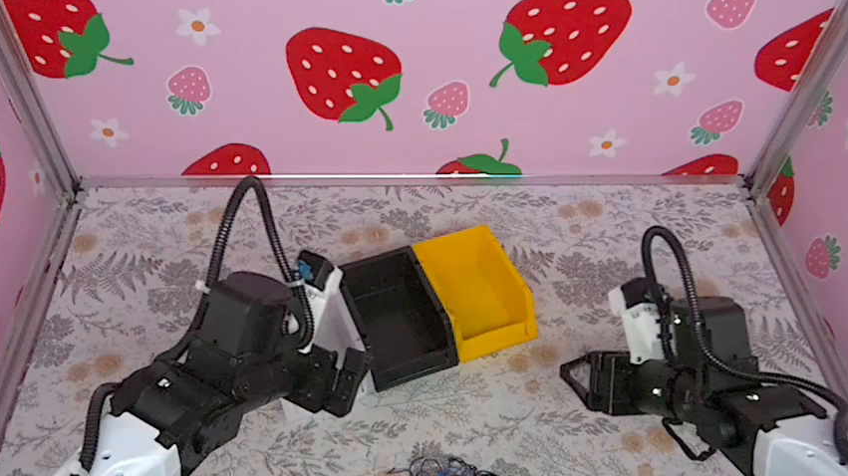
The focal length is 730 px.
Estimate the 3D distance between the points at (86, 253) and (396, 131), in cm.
53.1
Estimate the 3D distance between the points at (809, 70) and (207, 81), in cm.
91.6
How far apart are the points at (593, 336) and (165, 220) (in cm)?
69.0
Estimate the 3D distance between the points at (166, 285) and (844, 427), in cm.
87.2
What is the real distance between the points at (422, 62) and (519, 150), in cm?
24.6
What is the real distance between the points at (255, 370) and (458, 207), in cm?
64.0
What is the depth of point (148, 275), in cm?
111.0
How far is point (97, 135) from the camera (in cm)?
119.4
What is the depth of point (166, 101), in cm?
115.3
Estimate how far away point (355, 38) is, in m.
1.06
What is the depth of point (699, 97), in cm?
114.9
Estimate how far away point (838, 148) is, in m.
1.07
